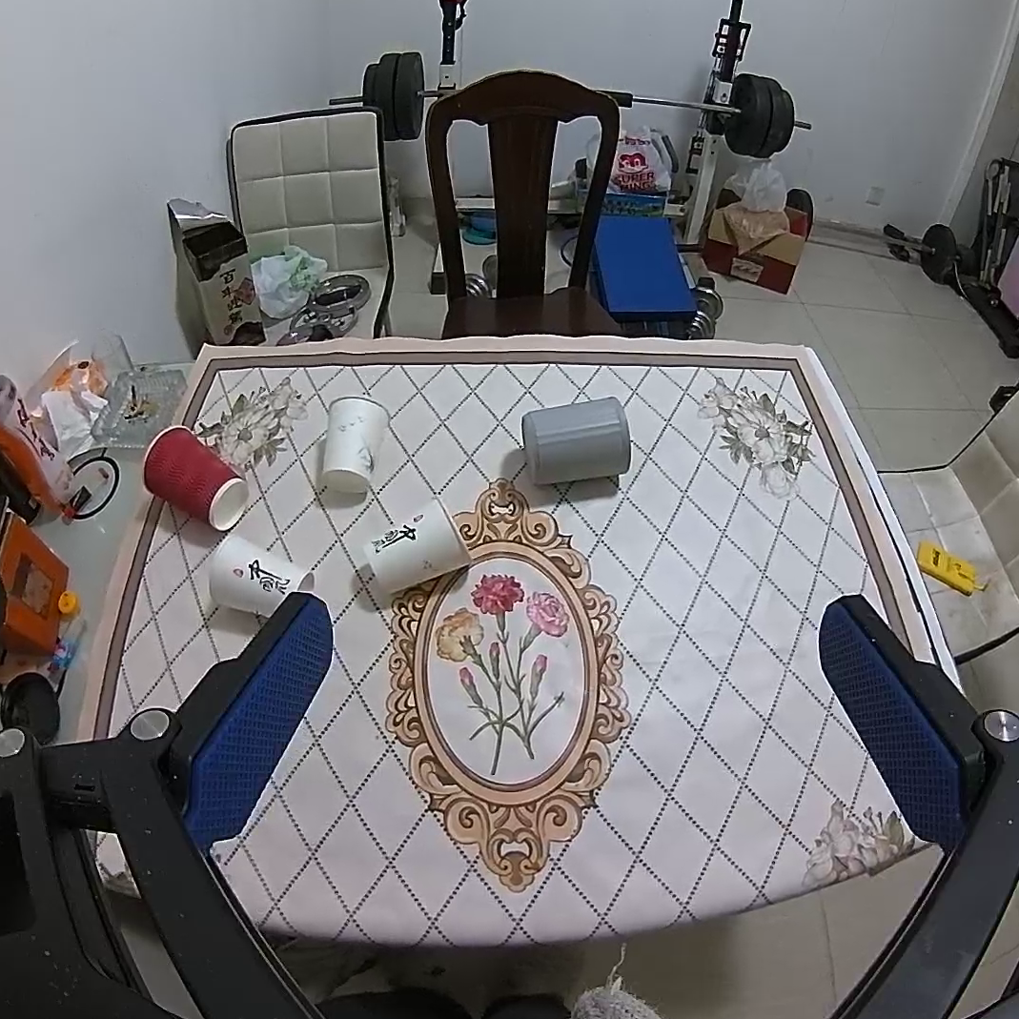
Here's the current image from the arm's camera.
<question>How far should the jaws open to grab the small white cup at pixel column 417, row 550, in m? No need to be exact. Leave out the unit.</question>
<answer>0.06</answer>
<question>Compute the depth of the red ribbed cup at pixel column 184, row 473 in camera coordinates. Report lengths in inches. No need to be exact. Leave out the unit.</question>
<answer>20</answer>
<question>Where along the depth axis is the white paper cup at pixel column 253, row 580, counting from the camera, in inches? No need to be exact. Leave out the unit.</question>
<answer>18</answer>
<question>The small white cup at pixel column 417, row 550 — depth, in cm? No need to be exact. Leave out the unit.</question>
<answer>51</answer>
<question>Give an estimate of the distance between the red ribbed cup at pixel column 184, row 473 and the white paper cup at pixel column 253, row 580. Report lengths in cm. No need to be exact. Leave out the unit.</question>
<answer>16</answer>
